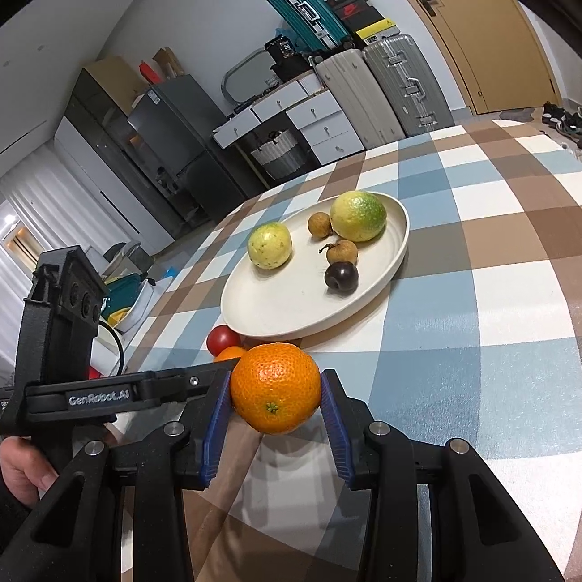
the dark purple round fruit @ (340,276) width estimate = 27 mm
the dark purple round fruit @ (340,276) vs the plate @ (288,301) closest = the dark purple round fruit
